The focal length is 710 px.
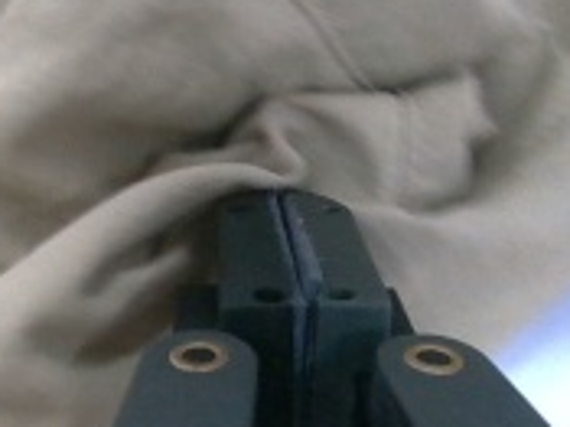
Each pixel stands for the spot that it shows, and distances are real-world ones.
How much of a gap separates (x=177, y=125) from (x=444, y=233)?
4.5 centimetres

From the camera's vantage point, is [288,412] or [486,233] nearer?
[288,412]

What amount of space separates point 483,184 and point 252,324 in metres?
0.065

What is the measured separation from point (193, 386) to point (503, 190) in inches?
3.06

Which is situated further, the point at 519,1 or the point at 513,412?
the point at 519,1

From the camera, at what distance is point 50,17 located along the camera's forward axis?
0.343 feet

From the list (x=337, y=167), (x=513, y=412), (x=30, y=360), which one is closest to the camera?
(x=513, y=412)

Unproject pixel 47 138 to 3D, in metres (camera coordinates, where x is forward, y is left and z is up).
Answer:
(0.104, 0.036, 0.011)

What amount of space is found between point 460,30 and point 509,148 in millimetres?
23

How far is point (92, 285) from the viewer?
0.100m

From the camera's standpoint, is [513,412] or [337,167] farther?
[337,167]

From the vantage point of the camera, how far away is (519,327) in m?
0.124

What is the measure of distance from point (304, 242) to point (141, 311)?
0.093 ft

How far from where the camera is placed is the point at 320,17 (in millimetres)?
114

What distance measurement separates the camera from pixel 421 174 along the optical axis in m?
0.123

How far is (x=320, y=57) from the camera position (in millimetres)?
115

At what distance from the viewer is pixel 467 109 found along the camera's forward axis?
12.7 cm

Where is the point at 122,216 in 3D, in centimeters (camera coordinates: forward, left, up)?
(10.1, 2.4, -0.1)

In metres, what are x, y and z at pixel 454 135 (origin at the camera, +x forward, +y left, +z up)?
(0.126, -0.029, 0.013)

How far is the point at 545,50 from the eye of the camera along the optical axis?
136 mm

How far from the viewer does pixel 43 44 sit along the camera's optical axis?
104mm

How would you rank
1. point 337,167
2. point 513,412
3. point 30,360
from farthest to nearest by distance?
point 337,167 > point 30,360 > point 513,412

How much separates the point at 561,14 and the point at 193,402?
0.110 metres
